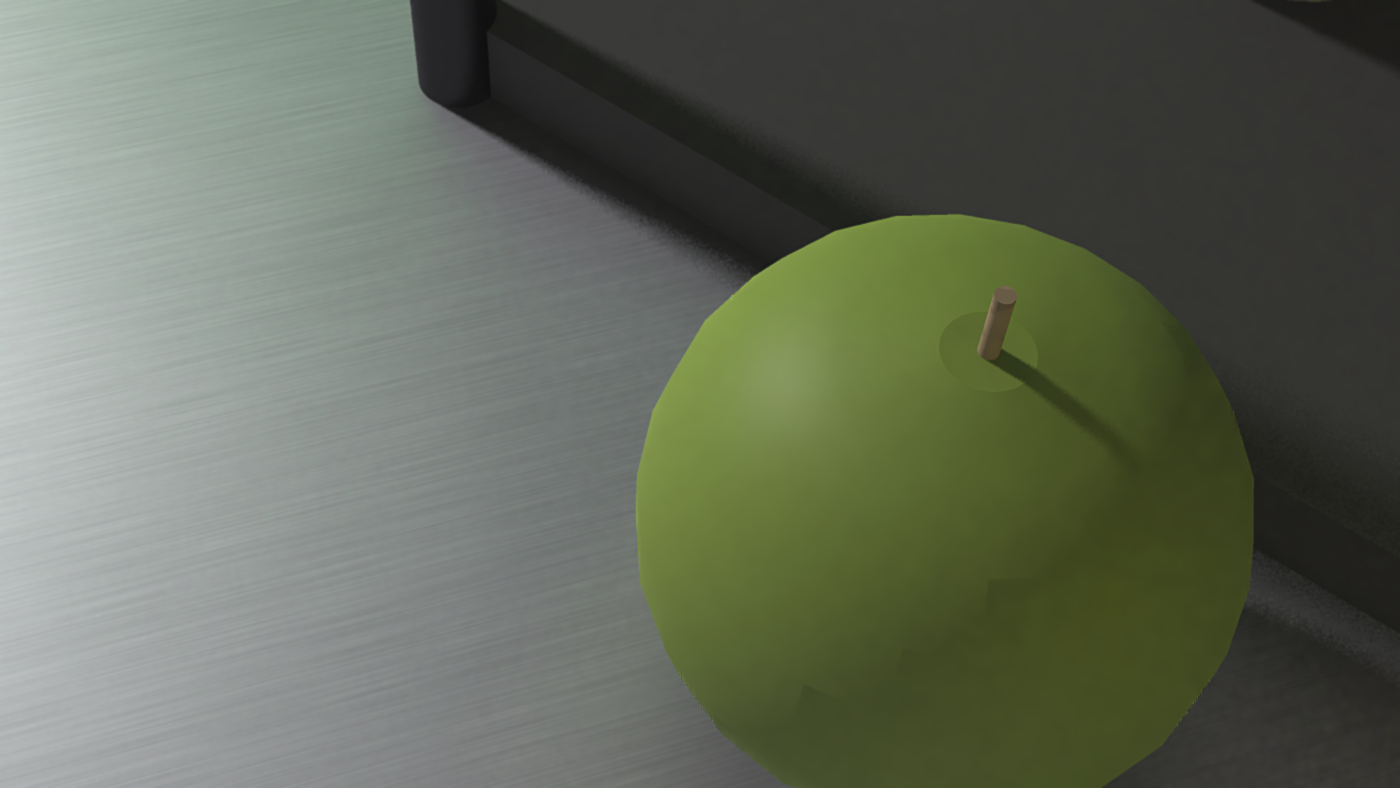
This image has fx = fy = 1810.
Estimate the true distance between the point at 22,582 and the point at 150,357. Reply in plain English. Answer: It's about 4.2 cm.
Depth of the point at 150,357 from the viewer? Reply in plain English. Answer: That's 28.4 cm.
How far off is the point at 1295,417 from whoever took this picture? Reply in plain English. Answer: Close to 26.9 cm.
Can you tell me which is farther away, the point at 49,206 or the point at 22,582? Reply in plain English. Answer: Farther: the point at 49,206
Not the pixel distance, the real one: how far is the point at 1148,749 from the point at 49,206? Reply in plain English. Answer: About 19.6 cm.
The point at 1148,749 closer than the point at 5,542? Reply YES or NO. Answer: YES.
In the actual world, the point at 5,542 is how far from the point at 902,748? Reply in plain English. Answer: I'd say 13.9 cm.
